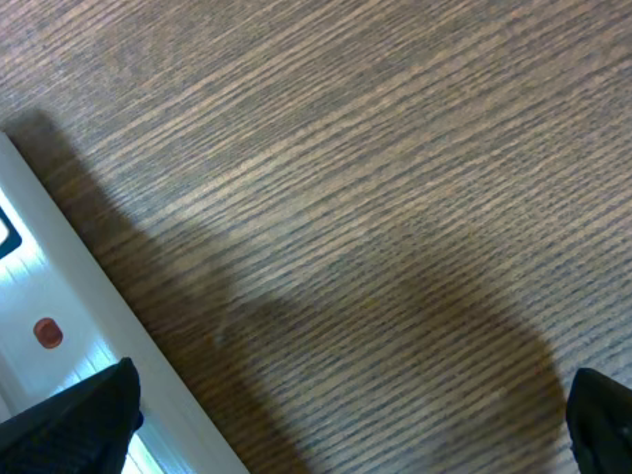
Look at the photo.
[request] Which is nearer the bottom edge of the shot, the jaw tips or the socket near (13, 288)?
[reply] The jaw tips are nearer the bottom of the shot than the socket near (13, 288).
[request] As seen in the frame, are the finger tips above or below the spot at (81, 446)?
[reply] In the frame, the finger tips are above the spot at (81, 446).
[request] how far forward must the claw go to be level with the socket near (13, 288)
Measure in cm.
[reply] 1.7 cm or so.
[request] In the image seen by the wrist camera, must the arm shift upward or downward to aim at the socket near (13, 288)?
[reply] Up, in the image.
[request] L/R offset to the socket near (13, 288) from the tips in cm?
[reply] It's 8.1 cm left.
